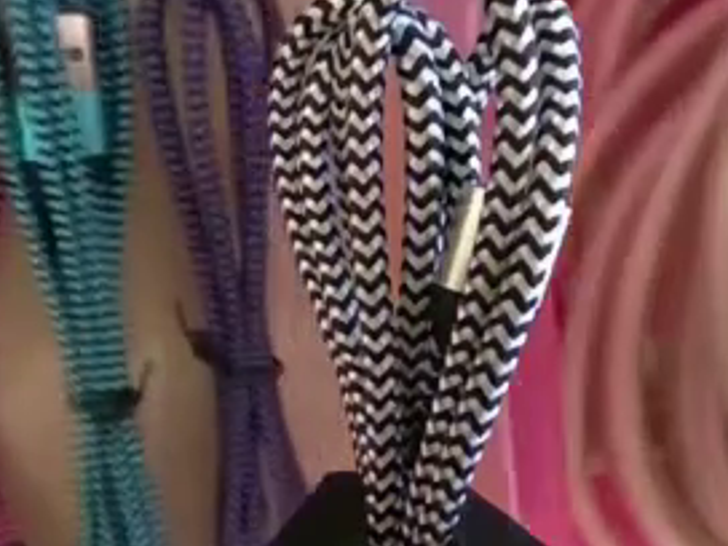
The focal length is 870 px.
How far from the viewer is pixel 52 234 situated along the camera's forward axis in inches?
6.22

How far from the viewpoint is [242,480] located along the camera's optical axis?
0.17 metres

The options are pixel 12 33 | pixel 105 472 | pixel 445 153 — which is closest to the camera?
pixel 445 153

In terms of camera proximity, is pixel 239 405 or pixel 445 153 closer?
pixel 445 153

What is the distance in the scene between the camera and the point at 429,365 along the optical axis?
0.08 m

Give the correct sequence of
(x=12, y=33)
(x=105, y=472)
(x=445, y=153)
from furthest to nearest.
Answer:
(x=105, y=472)
(x=12, y=33)
(x=445, y=153)

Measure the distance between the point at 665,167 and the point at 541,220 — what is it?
72 mm

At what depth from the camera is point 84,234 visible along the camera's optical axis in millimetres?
158

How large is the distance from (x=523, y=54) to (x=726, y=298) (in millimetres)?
61

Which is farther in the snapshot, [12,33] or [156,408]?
[156,408]

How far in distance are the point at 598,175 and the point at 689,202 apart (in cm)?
2.0

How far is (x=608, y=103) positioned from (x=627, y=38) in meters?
0.01

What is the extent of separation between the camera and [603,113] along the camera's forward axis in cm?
16.0

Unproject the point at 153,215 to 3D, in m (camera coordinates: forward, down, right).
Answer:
(0.172, -0.011, -0.042)

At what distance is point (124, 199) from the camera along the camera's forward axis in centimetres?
16.3

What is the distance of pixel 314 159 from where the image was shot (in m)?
0.09

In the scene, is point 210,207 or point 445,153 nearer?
point 445,153

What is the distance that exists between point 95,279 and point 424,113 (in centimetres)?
9.5

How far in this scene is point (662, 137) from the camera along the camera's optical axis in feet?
0.47

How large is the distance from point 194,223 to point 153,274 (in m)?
0.01

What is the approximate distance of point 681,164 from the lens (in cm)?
13.7

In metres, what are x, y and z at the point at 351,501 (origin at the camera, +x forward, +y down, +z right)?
(0.094, 0.025, -0.001)

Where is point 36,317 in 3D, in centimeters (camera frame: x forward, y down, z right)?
(17.0, 0.9, -6.6)
